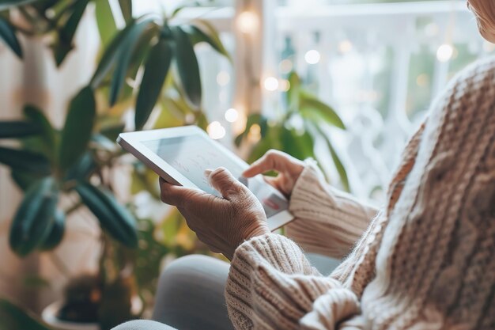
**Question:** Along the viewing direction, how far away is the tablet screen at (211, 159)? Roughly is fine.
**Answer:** Somewhere near 42 inches.

